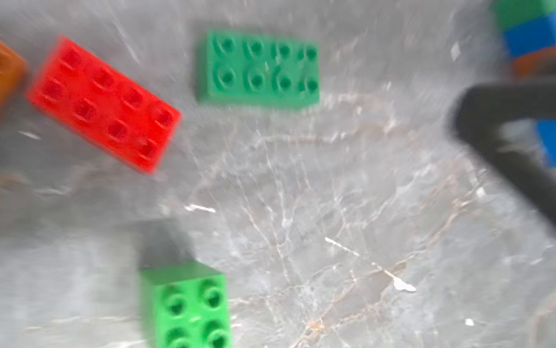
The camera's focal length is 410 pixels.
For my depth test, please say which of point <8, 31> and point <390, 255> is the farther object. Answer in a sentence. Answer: Point <390, 255> is the more distant one.
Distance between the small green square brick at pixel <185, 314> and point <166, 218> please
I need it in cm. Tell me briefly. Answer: Somewhere around 5.4 centimeters.
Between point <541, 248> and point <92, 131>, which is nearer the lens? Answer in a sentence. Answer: The nearer one is point <92, 131>.
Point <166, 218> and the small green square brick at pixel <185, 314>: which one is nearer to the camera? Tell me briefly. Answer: The small green square brick at pixel <185, 314>, it seems.
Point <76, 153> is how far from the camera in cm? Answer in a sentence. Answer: The depth is 18.2 centimeters.
